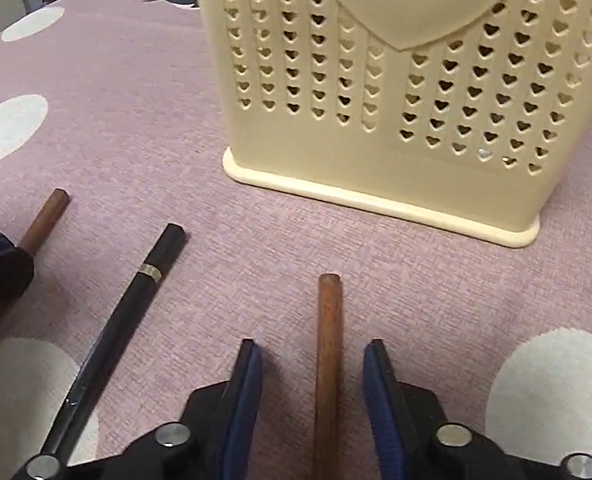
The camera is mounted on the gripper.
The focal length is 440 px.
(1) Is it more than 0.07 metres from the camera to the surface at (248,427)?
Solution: yes
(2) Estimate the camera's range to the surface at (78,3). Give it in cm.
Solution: about 34.7 centimetres
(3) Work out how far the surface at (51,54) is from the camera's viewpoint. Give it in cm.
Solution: about 27.5 centimetres
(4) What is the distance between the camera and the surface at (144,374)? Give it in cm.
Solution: about 12.8 centimetres
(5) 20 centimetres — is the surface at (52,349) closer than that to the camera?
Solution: yes
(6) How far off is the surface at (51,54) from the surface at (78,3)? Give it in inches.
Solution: about 4.7 inches
